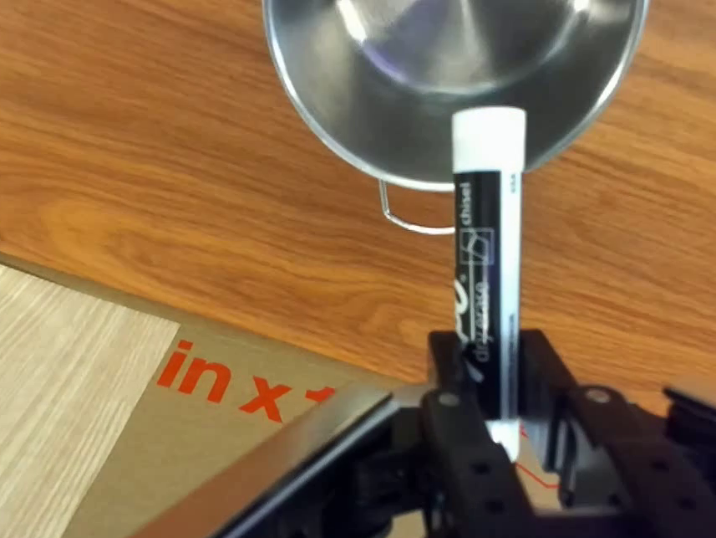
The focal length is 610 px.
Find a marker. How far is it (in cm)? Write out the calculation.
Pixel: (486, 126)
Edge pixels: (454, 283), (519, 283)
Span in the image = 519 - 454 = 65 px
Physical span: about 1.7 cm
Distance = focal length * physical span / span in the image = 610 * 1.7 / 65 = 16.0 cm
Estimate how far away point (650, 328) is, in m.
0.296
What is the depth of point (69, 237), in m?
0.309
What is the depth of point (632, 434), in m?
0.109
